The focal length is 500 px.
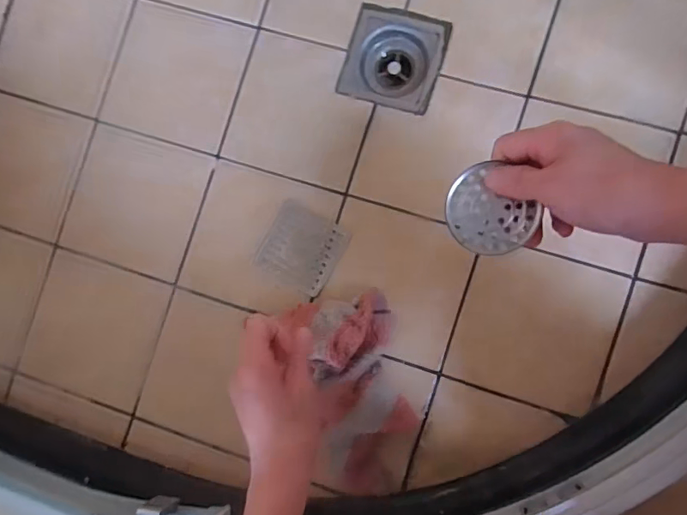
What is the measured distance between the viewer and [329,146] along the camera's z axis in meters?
0.547

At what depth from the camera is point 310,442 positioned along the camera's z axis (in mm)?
345

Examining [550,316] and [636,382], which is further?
[550,316]

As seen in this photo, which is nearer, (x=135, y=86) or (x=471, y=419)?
(x=471, y=419)

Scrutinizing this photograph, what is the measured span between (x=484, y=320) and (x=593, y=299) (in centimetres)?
10.6

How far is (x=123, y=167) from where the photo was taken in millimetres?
580

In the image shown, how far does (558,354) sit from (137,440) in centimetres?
45.0

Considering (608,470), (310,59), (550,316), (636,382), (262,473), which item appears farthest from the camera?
(310,59)

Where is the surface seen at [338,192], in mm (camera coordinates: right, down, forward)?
(-4, -67, 539)

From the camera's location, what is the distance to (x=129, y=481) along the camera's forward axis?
1.901 ft

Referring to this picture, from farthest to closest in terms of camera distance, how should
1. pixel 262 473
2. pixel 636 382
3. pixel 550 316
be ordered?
pixel 550 316 → pixel 636 382 → pixel 262 473

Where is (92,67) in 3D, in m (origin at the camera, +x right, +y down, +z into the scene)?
(-0.279, -0.209, 0.593)

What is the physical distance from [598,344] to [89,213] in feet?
1.832

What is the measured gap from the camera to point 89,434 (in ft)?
1.763

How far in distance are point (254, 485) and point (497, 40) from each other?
475 mm

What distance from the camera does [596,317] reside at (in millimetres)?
476

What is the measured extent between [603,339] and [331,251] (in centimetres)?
28.4

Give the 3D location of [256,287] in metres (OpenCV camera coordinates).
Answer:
(-0.092, 0.034, 0.538)

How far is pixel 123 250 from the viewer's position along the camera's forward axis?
0.570 meters

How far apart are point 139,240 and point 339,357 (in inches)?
10.53

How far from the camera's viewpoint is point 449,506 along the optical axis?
43.1 cm

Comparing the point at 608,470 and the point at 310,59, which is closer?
the point at 608,470

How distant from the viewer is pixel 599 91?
51.2cm
